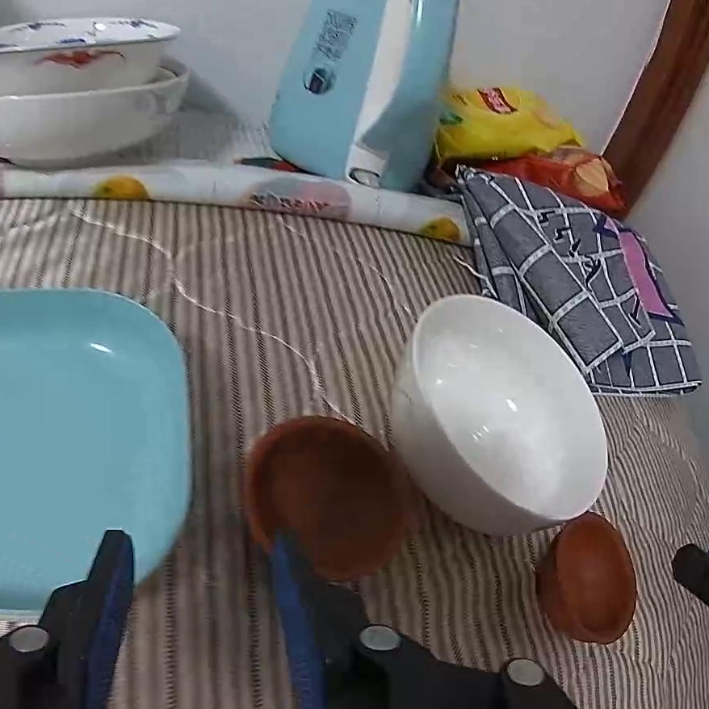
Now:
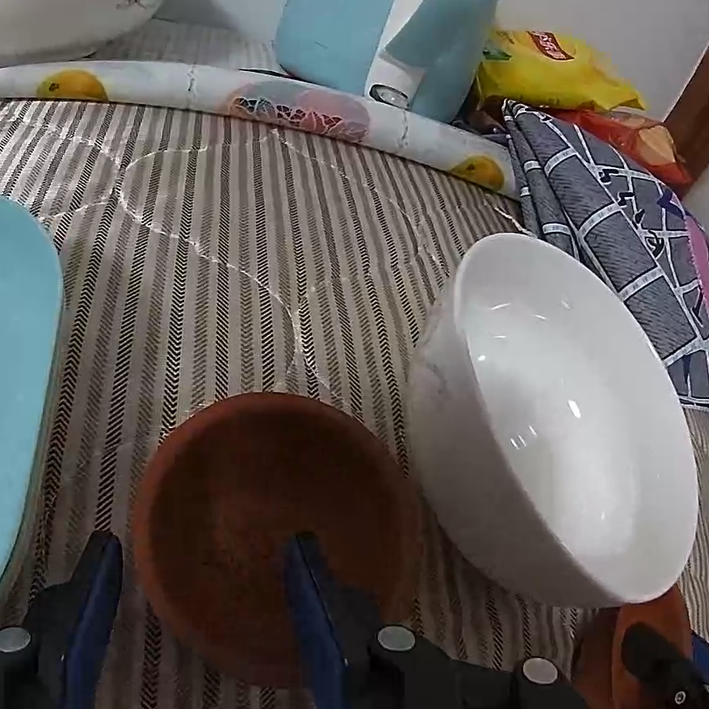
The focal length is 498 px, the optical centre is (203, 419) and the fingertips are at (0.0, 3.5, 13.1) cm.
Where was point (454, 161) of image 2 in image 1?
[418, 224]
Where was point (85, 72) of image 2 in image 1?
[131, 178]
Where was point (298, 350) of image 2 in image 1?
[315, 387]
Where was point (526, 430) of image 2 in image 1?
[480, 427]
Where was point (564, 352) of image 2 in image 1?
[506, 368]
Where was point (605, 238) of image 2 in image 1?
[539, 275]
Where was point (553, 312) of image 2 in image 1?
[494, 342]
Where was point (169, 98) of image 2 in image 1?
[198, 196]
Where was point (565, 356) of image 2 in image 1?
[508, 371]
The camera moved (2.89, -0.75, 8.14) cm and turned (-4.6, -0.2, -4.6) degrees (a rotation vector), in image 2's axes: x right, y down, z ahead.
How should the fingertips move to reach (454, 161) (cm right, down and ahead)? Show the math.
In image 1: (418, 224)
Lens distortion: too large to triangulate
Estimated depth ≈ 24.4 cm
Right of the camera ≈ 15.2 cm
Down from the camera ≈ -15.7 cm
From the fingertips = (right, down, depth) - fingertips = (15.2, -15.7, 24.4) - (0.0, 3.5, 13.1) = (15.2, -19.2, 11.3) cm
Between the fingers? no
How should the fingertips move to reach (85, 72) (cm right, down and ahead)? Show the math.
In image 1: (131, 178)
Lens distortion: too large to triangulate
Estimated depth ≈ 21.2 cm
Right of the camera ≈ -6.3 cm
Down from the camera ≈ -18.5 cm
From the fingertips = (right, down, depth) - fingertips = (-6.3, -18.5, 21.2) - (0.0, 3.5, 13.1) = (-6.3, -22.0, 8.1) cm
Between the fingers? no
